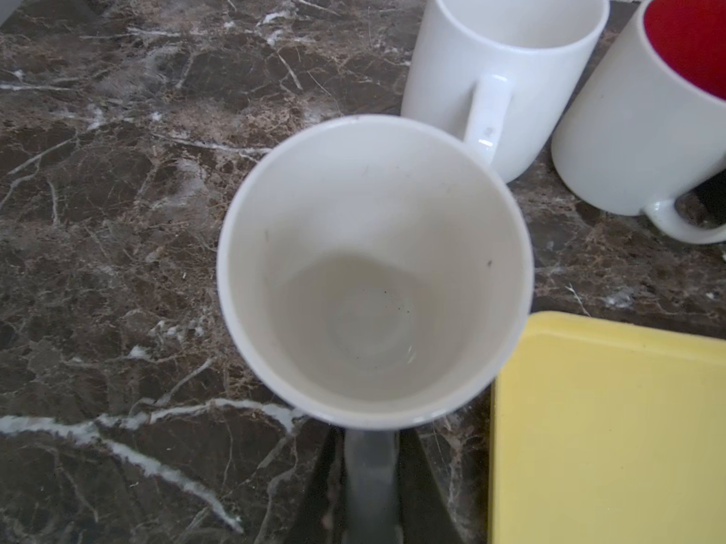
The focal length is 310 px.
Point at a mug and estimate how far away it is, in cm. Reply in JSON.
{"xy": [503, 50], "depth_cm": 12.8}
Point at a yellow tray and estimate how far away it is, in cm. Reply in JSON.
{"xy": [653, 431], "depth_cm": 15.3}
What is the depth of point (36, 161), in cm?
21.3
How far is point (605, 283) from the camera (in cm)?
18.5
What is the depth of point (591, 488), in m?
0.145
